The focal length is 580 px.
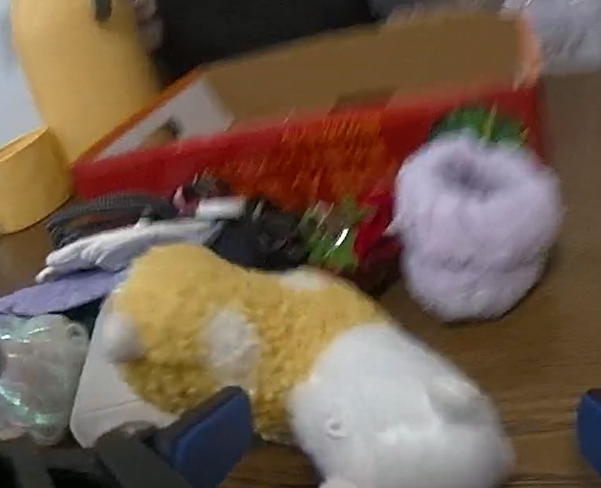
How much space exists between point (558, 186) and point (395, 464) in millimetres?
256

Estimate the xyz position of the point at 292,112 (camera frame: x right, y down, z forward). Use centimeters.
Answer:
(-1.0, -13.4, 58.8)

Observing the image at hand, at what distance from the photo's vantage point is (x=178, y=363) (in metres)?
0.18

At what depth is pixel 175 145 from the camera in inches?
15.20

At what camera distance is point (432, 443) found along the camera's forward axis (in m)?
0.15

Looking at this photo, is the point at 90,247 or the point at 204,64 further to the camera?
the point at 204,64

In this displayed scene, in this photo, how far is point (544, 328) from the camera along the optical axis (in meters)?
0.24

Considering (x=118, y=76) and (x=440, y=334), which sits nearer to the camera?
(x=440, y=334)

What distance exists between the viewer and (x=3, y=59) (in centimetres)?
93.5

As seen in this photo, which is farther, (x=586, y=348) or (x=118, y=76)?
(x=118, y=76)

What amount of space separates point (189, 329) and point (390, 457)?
0.247ft

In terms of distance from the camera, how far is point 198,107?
0.58 m

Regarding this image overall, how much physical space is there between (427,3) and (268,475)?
505 millimetres

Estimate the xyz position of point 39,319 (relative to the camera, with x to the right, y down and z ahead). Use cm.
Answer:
(-14.6, 4.0, 29.8)

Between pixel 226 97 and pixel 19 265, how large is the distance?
27.4cm

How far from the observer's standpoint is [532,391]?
0.22 metres

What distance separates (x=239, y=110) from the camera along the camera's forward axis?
1.989 ft

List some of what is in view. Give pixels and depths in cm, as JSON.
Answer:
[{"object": "yellow-and-white plush toy", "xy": [273, 319], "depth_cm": 19.8}]
